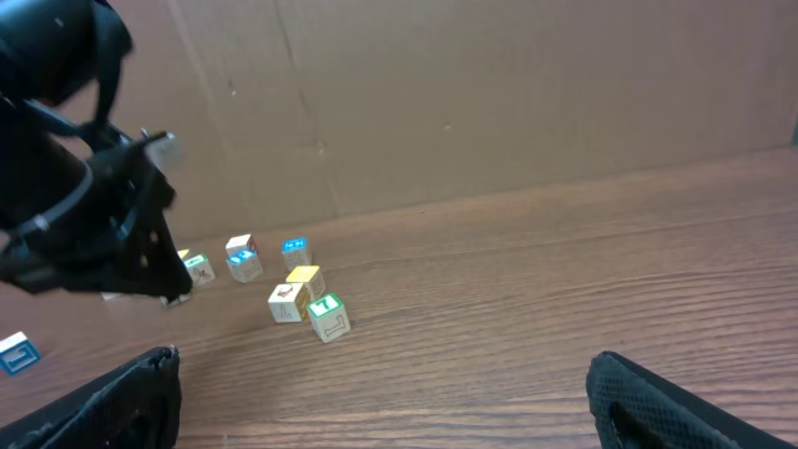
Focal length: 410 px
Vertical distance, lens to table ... 253 millimeters
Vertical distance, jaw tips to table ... 182 millimeters
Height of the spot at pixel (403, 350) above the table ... 0 millimeters
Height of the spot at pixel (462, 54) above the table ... 203 millimeters
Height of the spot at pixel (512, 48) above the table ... 198 millimeters
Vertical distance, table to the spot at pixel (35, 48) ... 281 millimeters
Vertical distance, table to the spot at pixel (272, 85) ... 215 millimeters
